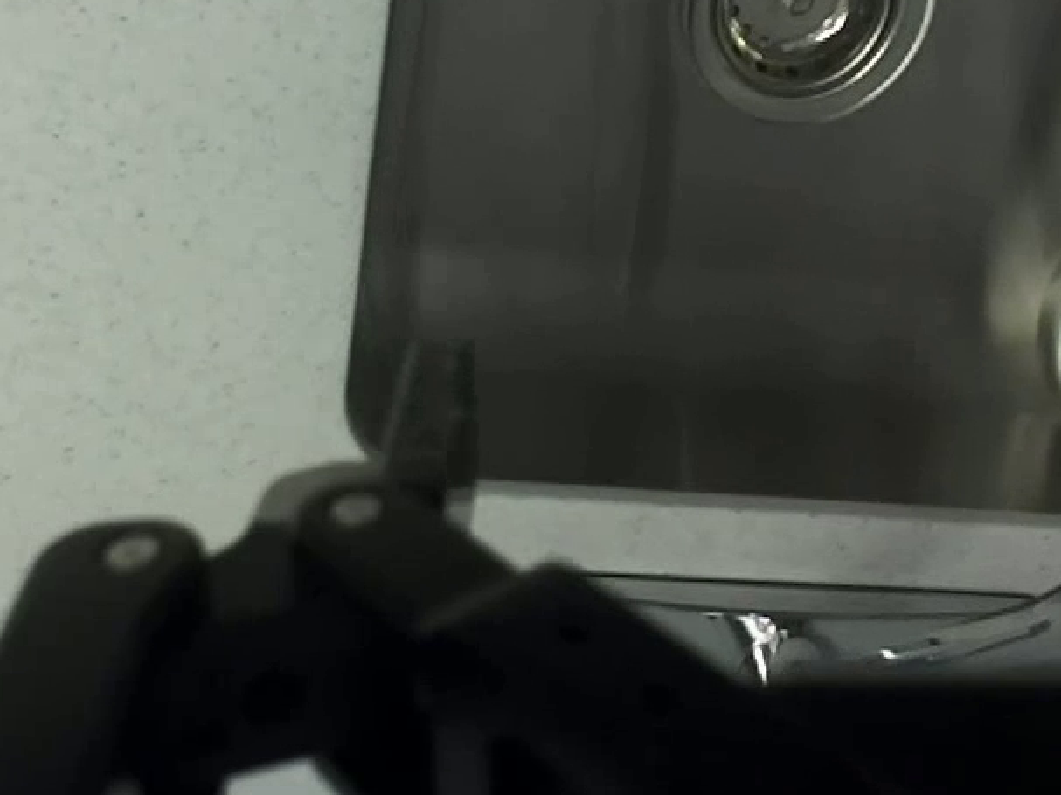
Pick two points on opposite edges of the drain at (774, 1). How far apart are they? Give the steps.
Real span ≈ 11.2 cm
Endpoints: (689, 1), (930, 1)
Apparent span = 930 - 689 = 241 px
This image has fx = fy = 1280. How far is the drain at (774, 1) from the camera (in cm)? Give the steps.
Distance = focal length · real span / apparent span = 1280 · 11.2 / 241 = 59.5 cm
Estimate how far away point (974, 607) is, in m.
0.54
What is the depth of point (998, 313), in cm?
64.8
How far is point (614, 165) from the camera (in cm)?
59.8
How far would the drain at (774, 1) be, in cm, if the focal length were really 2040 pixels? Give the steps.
Distance = focal length · real span / apparent span = 2040 · 11.2 / 241 = 94.8 cm
